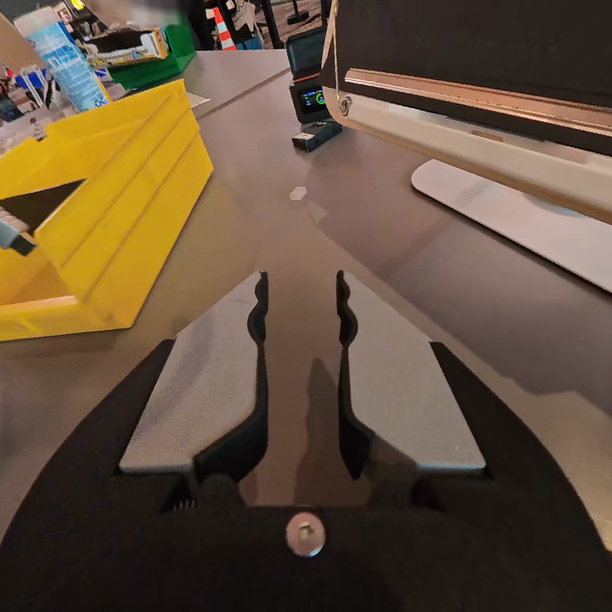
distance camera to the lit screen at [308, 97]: 43.7 cm
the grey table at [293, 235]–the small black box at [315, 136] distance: 17.1 cm
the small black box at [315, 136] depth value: 40.0 cm
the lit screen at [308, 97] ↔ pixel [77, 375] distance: 41.6 cm
